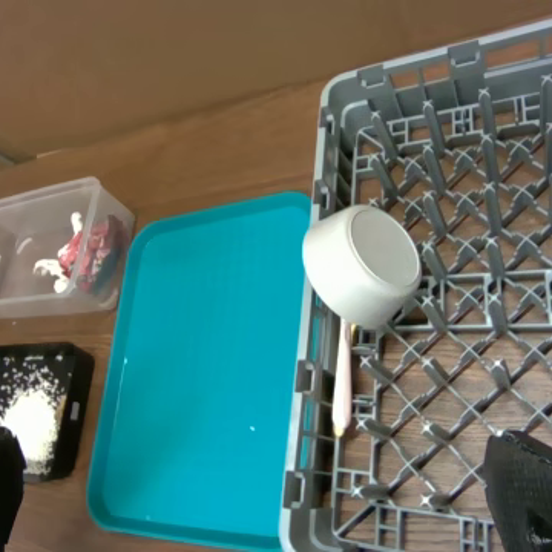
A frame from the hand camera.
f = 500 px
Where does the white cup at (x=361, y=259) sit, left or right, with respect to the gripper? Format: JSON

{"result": "right"}

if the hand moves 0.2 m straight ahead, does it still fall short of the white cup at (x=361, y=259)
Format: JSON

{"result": true}

